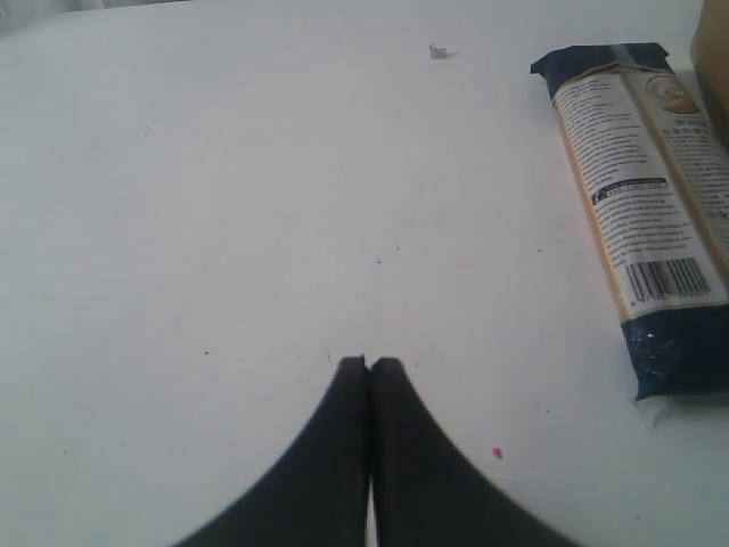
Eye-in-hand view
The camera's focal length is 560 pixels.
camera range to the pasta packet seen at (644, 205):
0.31 m.
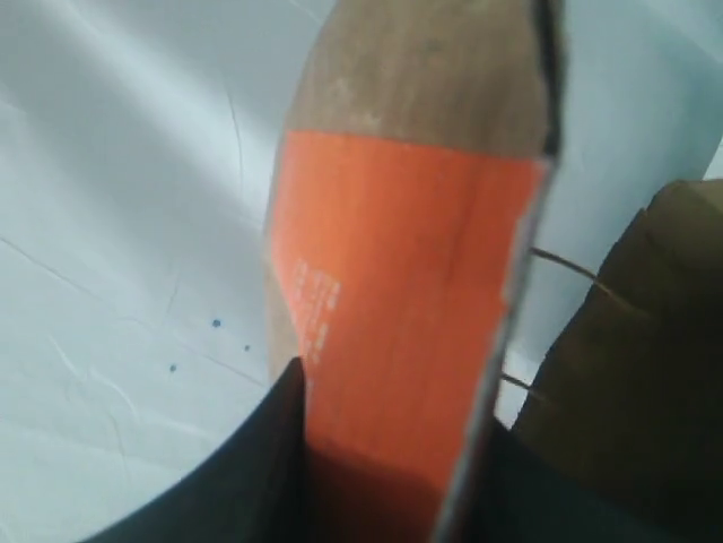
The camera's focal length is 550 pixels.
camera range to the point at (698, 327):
0.33 m.
